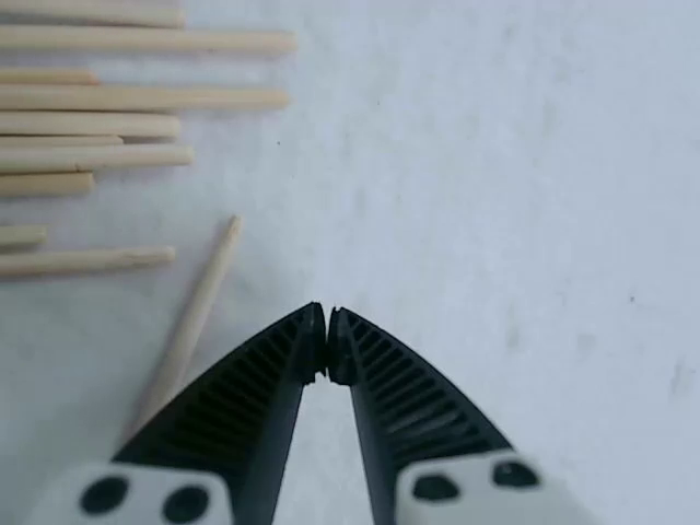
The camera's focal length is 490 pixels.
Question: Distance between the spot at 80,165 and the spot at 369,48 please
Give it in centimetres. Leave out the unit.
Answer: 10

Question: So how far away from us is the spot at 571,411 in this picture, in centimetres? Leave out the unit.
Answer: 20

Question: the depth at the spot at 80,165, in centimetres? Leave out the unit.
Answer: 14

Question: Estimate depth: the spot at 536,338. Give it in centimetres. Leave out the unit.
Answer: 20

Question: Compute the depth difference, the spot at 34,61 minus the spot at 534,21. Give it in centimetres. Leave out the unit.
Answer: -6

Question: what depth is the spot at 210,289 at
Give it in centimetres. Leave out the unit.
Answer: 15

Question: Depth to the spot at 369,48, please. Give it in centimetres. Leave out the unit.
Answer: 17

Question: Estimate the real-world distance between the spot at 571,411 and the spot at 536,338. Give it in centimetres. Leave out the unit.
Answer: 4

